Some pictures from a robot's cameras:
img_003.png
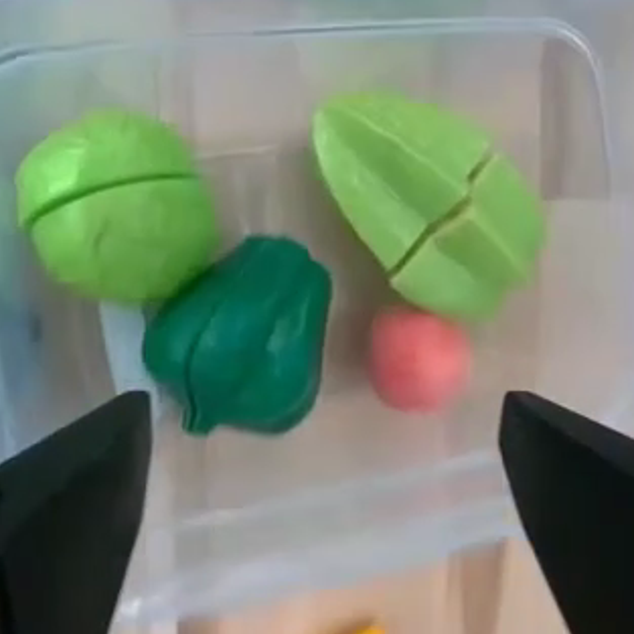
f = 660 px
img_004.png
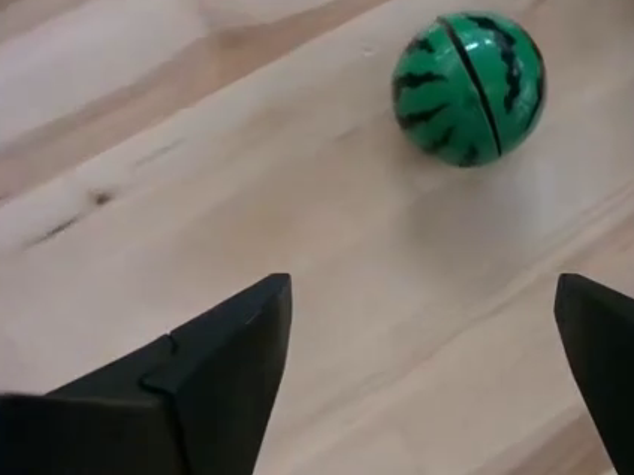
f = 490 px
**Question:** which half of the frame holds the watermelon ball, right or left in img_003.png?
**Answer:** right

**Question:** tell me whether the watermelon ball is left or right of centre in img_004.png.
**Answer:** right

